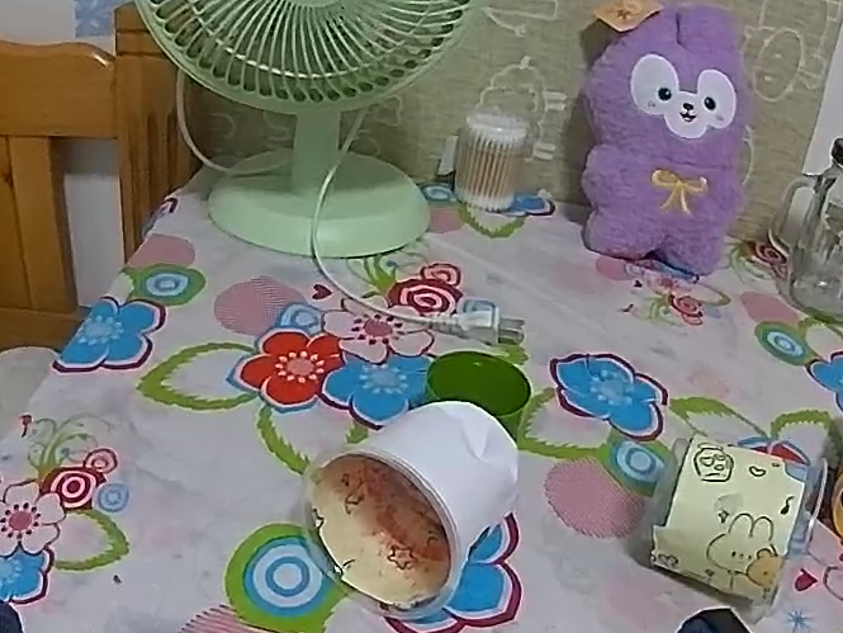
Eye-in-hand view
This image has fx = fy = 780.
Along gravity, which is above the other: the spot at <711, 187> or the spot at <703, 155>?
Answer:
The spot at <703, 155>.
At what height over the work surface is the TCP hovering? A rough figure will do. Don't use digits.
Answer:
Sixteen centimetres.
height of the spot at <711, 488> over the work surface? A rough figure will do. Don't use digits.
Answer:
Six centimetres.
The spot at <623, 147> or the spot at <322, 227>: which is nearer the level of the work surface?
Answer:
The spot at <322, 227>.
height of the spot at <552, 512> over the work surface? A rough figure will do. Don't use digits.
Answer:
Zero centimetres.
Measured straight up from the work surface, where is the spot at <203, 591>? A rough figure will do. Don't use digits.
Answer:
Zero centimetres.
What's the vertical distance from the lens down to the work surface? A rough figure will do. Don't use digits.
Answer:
Twenty-seven centimetres.
